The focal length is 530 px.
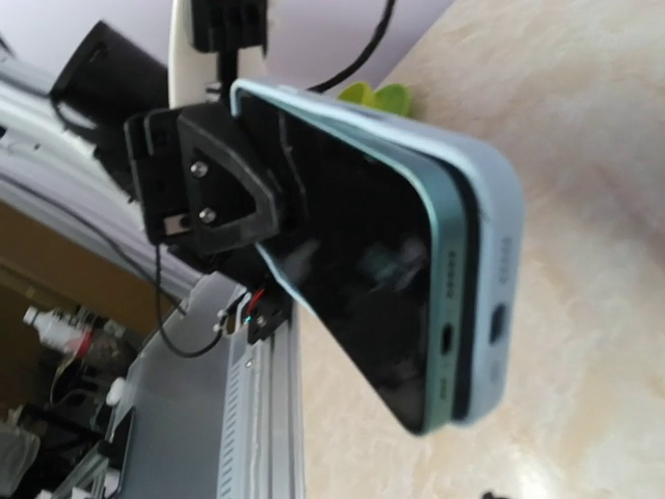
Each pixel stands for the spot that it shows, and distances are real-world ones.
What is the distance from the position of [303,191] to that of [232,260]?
42.9 cm

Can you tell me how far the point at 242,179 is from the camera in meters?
0.196

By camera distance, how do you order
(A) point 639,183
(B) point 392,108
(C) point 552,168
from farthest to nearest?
(B) point 392,108 → (C) point 552,168 → (A) point 639,183

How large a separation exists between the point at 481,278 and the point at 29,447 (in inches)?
123.41

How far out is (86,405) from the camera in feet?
11.309

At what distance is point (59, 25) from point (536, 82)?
0.612 metres

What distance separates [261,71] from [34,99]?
23.5cm

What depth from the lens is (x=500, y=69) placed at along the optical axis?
450 mm

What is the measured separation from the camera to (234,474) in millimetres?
462

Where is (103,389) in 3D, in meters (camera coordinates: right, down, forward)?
(-1.441, 0.897, 3.202)

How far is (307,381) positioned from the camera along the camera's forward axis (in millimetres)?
450

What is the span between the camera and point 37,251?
159.7 cm

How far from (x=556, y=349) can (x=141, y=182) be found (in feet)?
0.731

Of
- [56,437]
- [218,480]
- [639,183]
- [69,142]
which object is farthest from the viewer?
[56,437]

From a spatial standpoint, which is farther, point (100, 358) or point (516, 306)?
point (100, 358)

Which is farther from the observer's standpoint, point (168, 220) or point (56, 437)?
point (56, 437)

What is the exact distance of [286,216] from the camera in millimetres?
183

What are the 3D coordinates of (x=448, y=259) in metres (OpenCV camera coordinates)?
(0.023, 0.002, 0.101)

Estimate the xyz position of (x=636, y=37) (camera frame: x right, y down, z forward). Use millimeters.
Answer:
(214, -147, 321)

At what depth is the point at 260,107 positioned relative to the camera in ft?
0.625

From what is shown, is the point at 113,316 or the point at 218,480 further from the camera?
the point at 113,316

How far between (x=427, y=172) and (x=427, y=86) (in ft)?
1.610

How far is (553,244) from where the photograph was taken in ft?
0.989
